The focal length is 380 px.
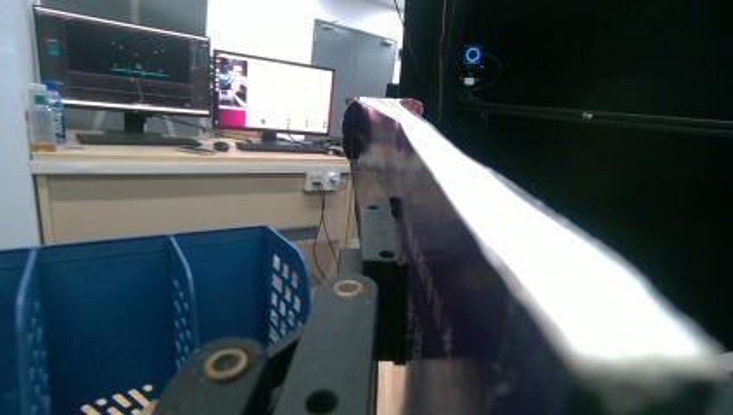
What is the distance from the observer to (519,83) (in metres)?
1.50

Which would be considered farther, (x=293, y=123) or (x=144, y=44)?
(x=293, y=123)

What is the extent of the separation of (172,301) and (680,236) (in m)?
1.28

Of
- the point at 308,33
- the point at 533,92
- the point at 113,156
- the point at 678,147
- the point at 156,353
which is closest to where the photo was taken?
the point at 156,353

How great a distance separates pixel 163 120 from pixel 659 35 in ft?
6.76

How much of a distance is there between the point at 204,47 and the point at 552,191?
62.88 inches

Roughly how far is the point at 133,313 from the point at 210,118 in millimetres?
1666

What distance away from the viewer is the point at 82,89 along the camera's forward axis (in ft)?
4.87

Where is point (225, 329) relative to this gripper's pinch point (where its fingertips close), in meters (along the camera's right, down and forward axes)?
(-0.143, 0.107, 0.238)

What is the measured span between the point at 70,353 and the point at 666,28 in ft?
4.82

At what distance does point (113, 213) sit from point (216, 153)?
44.4 centimetres

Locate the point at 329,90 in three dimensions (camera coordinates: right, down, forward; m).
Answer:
(-0.210, -0.636, 2.044)

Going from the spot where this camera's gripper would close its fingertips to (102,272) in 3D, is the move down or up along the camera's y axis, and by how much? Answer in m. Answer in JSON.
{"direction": "down", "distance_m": 0.041}

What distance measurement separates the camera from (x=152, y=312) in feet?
1.01

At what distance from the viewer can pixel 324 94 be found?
2.03m

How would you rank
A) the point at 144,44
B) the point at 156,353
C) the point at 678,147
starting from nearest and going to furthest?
1. the point at 156,353
2. the point at 678,147
3. the point at 144,44

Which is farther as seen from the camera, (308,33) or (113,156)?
(308,33)

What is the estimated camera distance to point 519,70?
1.50 m

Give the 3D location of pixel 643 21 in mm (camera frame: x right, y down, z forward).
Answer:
(824, -555, 1111)

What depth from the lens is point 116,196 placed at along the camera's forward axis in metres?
1.30

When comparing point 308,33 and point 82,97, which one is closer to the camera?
point 82,97

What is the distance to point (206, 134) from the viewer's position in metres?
1.88

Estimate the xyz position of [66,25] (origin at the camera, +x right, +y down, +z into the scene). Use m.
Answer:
(-1.152, -0.697, 1.423)

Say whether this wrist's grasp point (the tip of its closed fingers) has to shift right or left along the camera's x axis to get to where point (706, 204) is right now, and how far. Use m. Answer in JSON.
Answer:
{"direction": "right", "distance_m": 0.894}

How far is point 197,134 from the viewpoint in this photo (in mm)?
1918

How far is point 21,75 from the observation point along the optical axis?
1100mm

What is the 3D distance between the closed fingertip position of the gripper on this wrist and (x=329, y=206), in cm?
171.5
